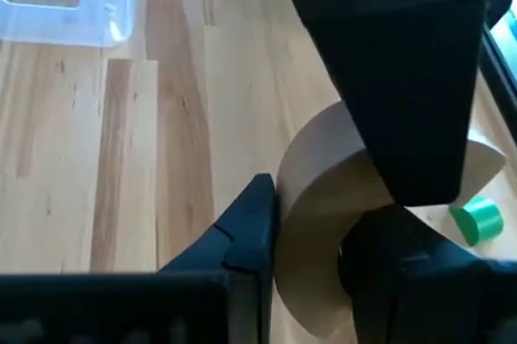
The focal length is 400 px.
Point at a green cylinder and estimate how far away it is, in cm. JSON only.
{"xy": [476, 222], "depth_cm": 33.9}
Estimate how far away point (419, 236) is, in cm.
7.0
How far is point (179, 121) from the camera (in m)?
0.348
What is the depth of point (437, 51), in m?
0.063
